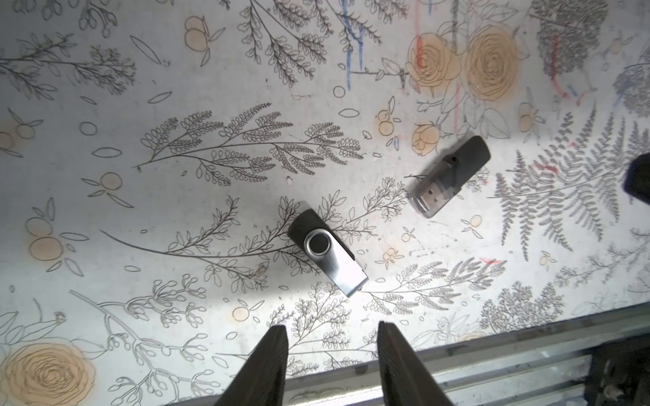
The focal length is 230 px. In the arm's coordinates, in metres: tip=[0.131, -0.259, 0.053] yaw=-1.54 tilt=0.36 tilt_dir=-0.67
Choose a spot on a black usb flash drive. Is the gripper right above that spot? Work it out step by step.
Black usb flash drive: at (325, 252)
Going straight down, the gripper lands at: (310, 278)
Gap right in the image ≈ 0.008 m
Gap up in the image ≈ 0.017 m
Image right, in the arm's axes = (cos(yaw), sin(yaw)) = (cos(-1.54), sin(-1.54)) = (0.031, -1.000)
Image up, in the arm's axes = (-sin(yaw), cos(yaw)) = (1.000, 0.031)
Move = gap right × image right + gap up × image up = 0.008 × (0.031, -1.000) + 0.017 × (1.000, 0.031) = (0.017, -0.007) m
New position = tip + move = (0.131, -0.259) + (0.017, -0.007) = (0.148, -0.266) m
Distance to move = √(0.017² + (-0.007)²) = 0.018 m
Lined up (within 0.02 m)? 0.018 < 0.02, so yes
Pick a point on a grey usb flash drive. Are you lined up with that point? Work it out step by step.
Grey usb flash drive: at (450, 176)
Going straight down, the gripper lands at: (310, 278)
Gap right in the image ≈ 0.083 m
Gap up in the image ≈ 0.055 m
Image right, in the arm's axes = (cos(yaw), sin(yaw)) = (cos(-1.54), sin(-1.54)) = (0.031, -1.000)
Image up, in the arm's axes = (-sin(yaw), cos(yaw)) = (1.000, 0.031)
Move = gap right × image right + gap up × image up = 0.083 × (0.031, -1.000) + 0.055 × (1.000, 0.031) = (0.058, -0.081) m
New position = tip + move = (0.131, -0.259) + (0.058, -0.081) = (0.189, -0.340) m
Distance to move = √(0.058² + (-0.081)²) = 0.100 m
Lined up (within 0.02 m)? 0.100 ≥ 0.02, so no
